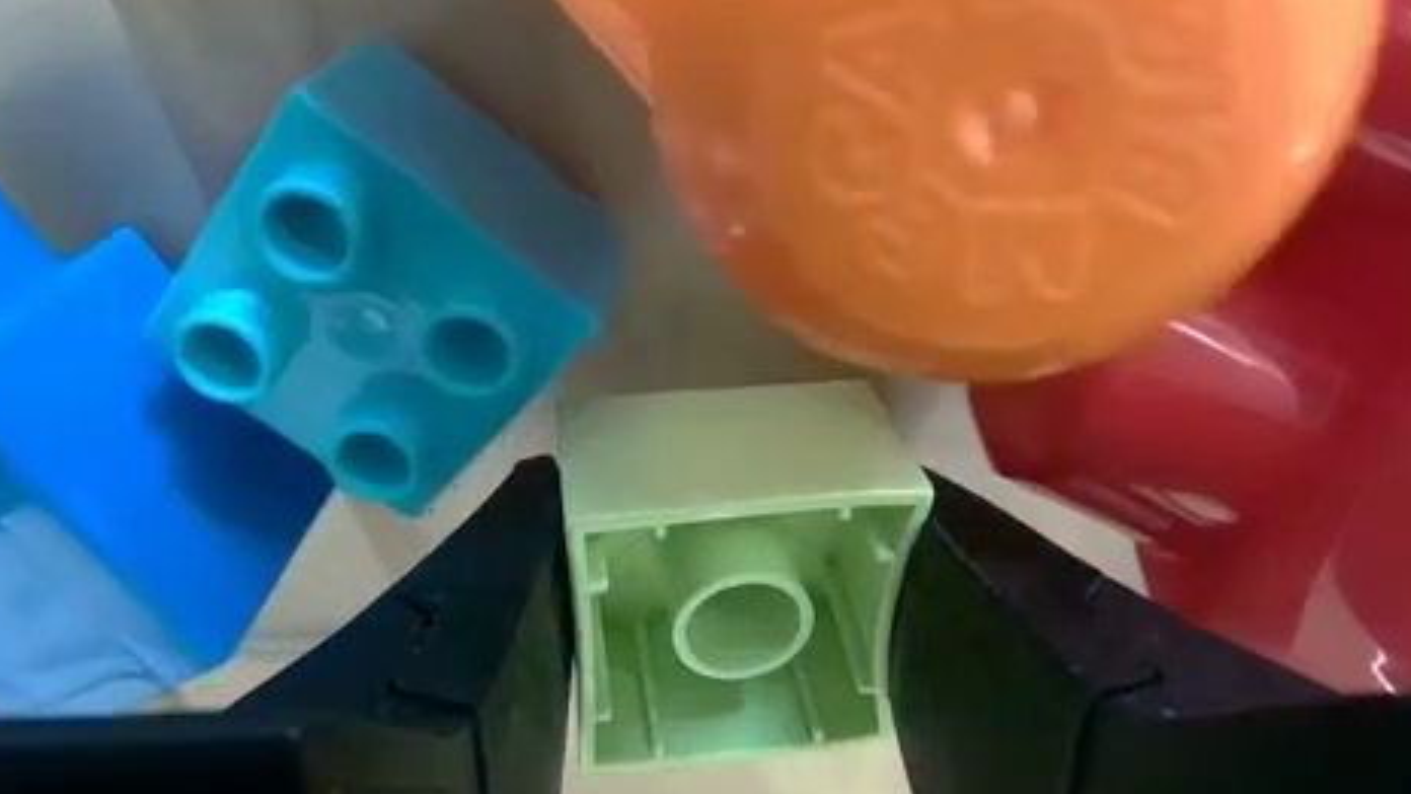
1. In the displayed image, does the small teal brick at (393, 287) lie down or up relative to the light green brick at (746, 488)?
up
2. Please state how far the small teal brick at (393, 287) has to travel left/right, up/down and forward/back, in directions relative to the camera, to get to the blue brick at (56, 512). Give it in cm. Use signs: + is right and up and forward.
(-3.3, -2.1, 0.4)
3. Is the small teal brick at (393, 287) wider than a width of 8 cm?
nope
